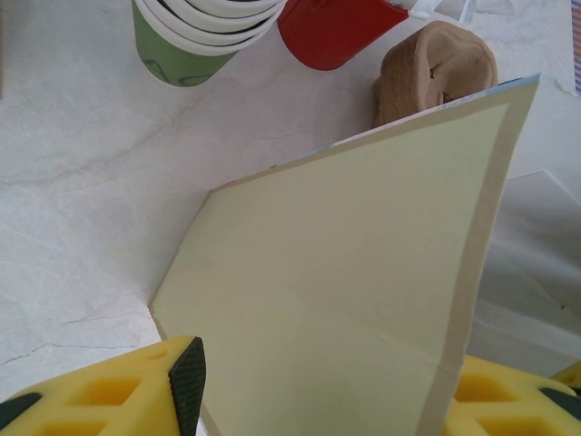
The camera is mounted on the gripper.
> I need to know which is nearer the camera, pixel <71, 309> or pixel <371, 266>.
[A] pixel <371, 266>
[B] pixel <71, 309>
A
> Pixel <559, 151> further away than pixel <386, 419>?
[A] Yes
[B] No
A
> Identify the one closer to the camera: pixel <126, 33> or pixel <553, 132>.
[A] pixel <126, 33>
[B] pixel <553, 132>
B
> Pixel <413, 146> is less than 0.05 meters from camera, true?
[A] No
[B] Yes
A
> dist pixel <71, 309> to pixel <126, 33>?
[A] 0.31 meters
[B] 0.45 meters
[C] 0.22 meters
C
